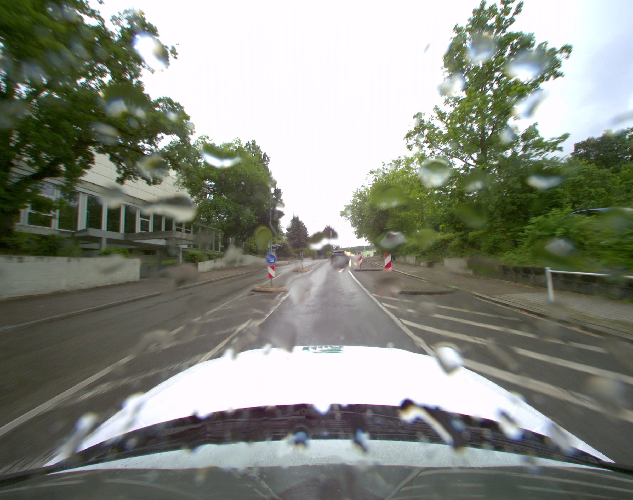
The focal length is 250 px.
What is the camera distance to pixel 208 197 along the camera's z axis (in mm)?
28367

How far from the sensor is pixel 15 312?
6.60 m

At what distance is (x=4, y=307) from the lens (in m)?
7.36

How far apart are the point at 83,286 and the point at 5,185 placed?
14.1ft

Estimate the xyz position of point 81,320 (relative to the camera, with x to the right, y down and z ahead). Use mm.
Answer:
(-5610, 1648, 6129)

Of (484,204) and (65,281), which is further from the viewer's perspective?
(484,204)

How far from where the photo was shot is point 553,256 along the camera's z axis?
824cm

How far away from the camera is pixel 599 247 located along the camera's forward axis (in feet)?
23.5

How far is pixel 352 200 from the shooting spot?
142ft

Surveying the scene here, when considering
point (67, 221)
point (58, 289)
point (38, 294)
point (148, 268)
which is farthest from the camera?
point (67, 221)

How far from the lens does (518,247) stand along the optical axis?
1036 centimetres

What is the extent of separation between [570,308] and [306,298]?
6.59 m

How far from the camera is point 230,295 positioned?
9812 millimetres

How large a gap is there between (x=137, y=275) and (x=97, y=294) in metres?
4.53

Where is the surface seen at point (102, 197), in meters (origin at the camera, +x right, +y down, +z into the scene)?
(-16.63, -4.02, 19.89)

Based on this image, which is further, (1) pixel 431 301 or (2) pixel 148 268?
(2) pixel 148 268

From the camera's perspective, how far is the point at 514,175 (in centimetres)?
1037

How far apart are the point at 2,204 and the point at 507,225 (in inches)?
762

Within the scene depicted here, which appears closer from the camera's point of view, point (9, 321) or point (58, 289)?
point (9, 321)

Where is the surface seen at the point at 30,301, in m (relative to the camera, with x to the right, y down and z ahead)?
(-9.42, 1.67, 8.47)

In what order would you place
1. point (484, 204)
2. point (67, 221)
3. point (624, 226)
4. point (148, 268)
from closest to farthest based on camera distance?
point (624, 226) → point (484, 204) → point (148, 268) → point (67, 221)

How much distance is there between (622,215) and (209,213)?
24207 millimetres

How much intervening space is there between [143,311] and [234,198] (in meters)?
19.4
